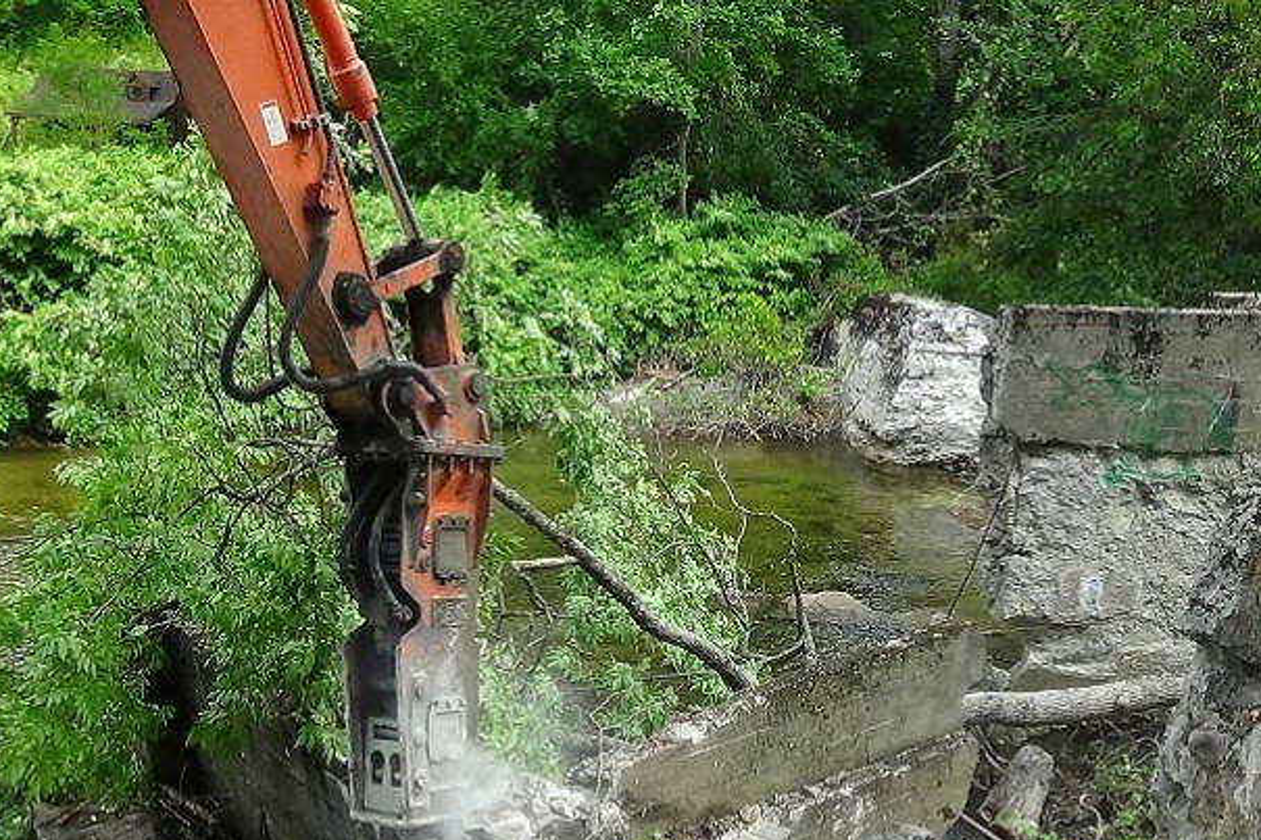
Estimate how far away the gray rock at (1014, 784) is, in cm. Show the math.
Opposite edges: (1046, 751), (1003, 829)
Real span ≈ 34.9 cm
Span in pixels = √((1046 - 1003)² + (829 - 751)²) = 89 px
Focal length ≈ 1630 px
Depth = focal length × real span / span in pixels = 1630 × 34.9 / 89 = 639.2 cm
